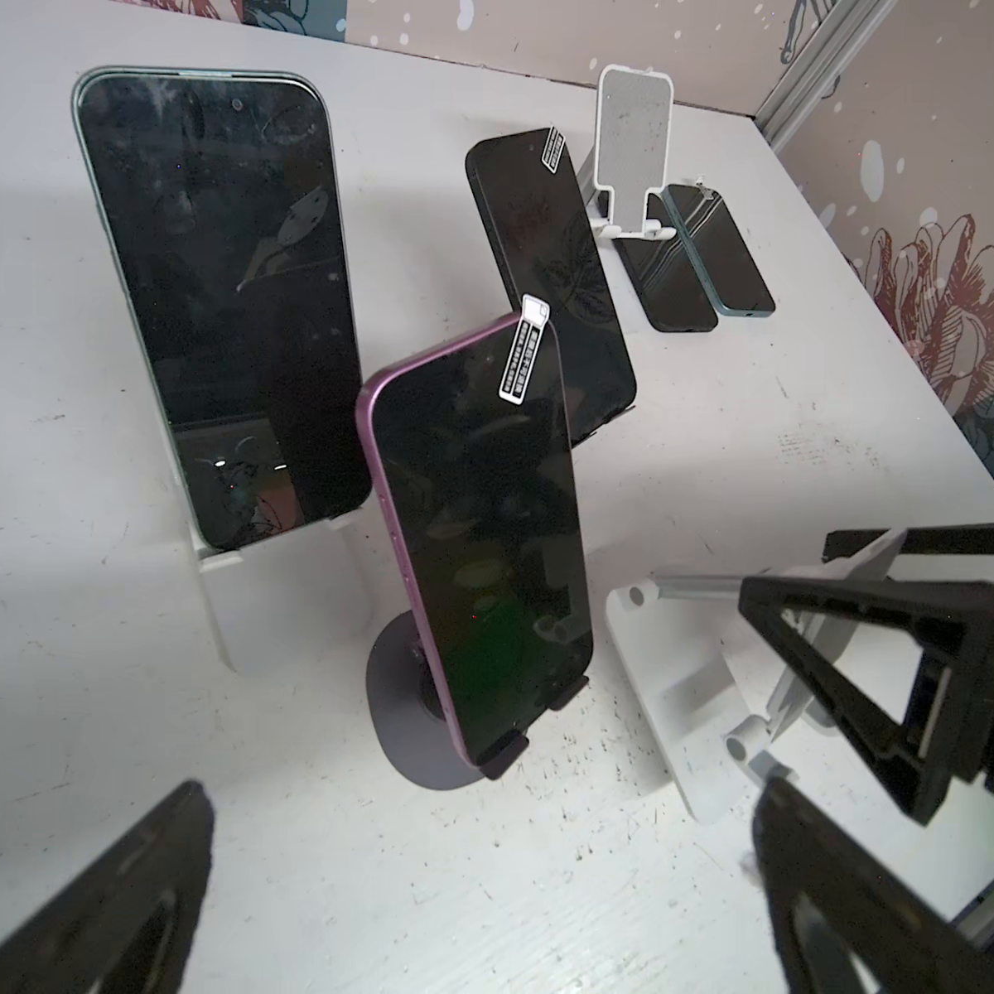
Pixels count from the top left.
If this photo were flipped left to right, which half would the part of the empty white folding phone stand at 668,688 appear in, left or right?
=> left
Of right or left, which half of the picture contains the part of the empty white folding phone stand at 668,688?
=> right
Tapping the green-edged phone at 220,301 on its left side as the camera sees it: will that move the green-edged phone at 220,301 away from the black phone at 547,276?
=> no
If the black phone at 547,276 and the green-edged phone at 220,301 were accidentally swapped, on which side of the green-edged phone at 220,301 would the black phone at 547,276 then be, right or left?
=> left
